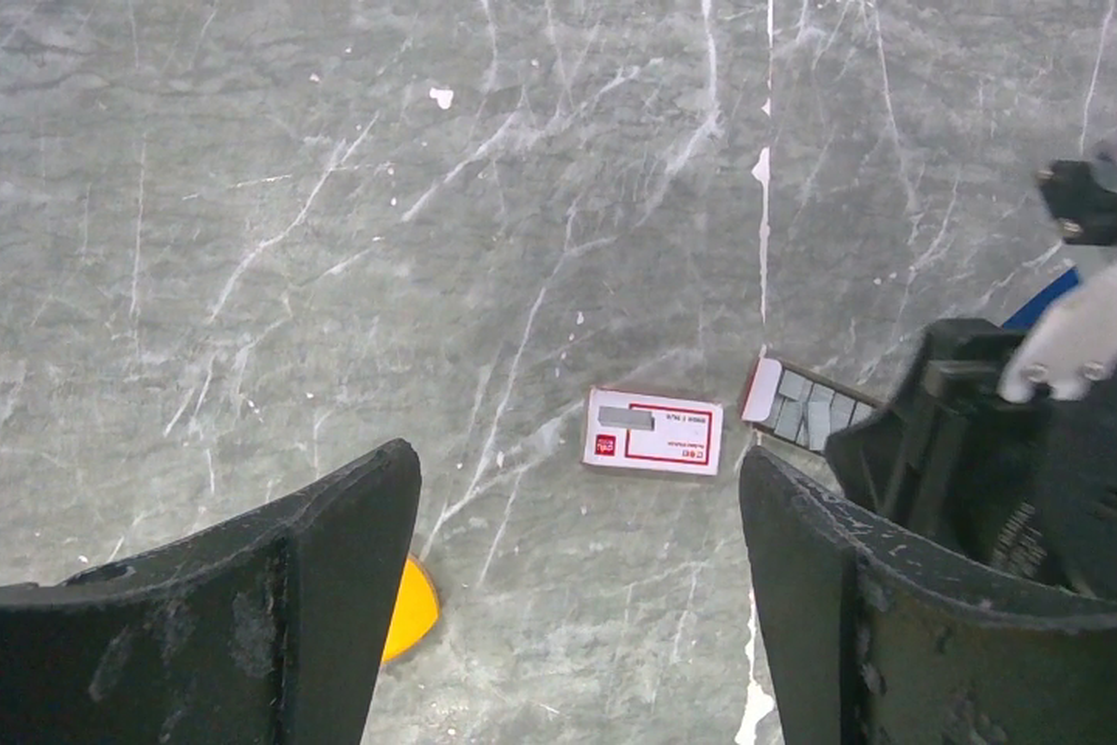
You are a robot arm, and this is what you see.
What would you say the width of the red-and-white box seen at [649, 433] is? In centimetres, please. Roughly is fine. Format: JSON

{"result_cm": 4}

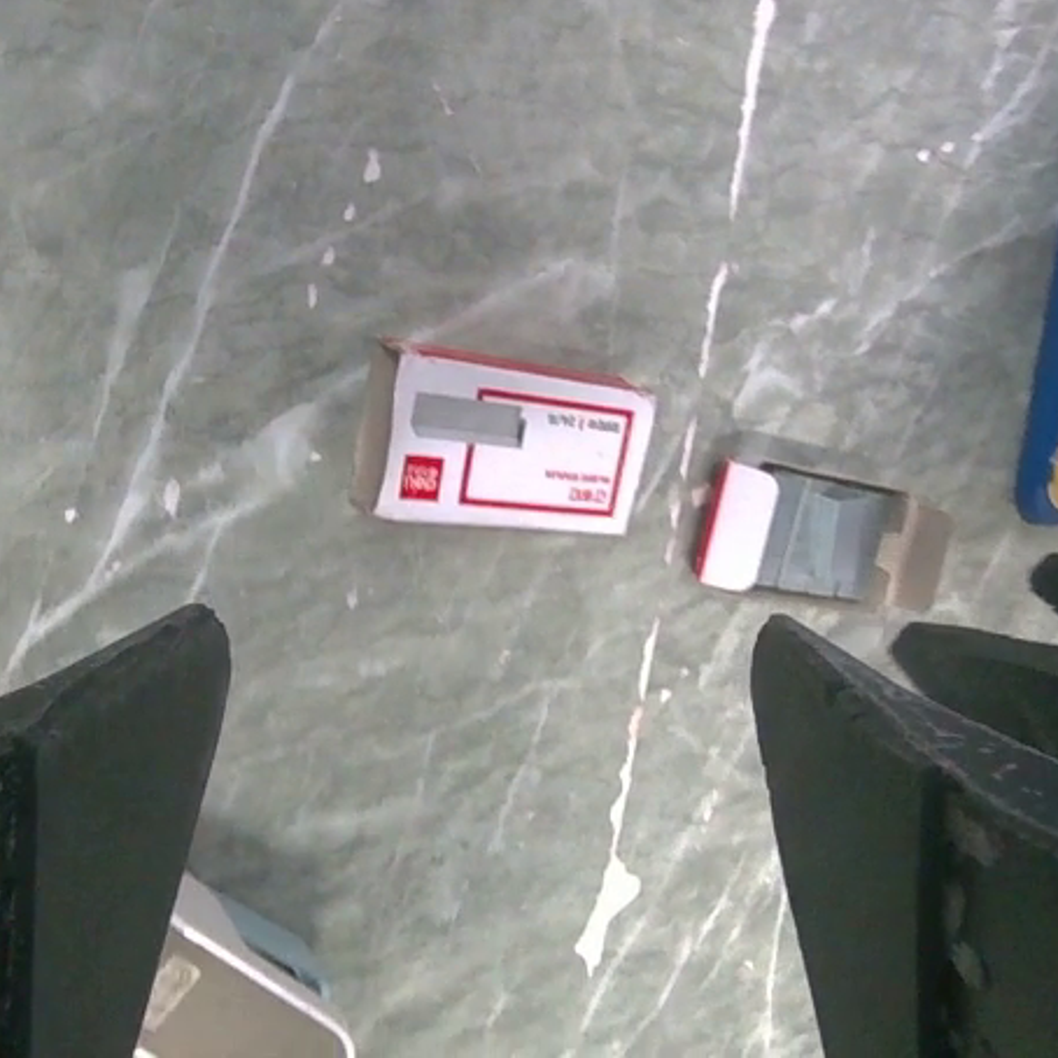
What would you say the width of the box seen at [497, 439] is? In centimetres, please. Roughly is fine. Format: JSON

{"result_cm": 4}

